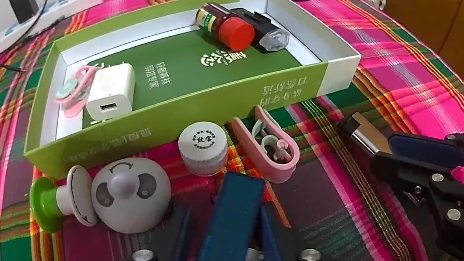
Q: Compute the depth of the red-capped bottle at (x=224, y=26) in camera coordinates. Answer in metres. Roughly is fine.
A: approximately 0.19 m
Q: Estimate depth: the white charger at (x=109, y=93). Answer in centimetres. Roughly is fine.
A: approximately 15 cm
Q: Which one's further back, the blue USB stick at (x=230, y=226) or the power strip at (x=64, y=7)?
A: the power strip
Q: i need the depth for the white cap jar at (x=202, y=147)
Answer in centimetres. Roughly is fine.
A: approximately 13 cm
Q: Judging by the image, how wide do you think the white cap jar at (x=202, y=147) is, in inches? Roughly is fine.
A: approximately 1 in
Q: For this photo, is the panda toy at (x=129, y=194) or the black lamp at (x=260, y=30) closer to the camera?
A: the panda toy
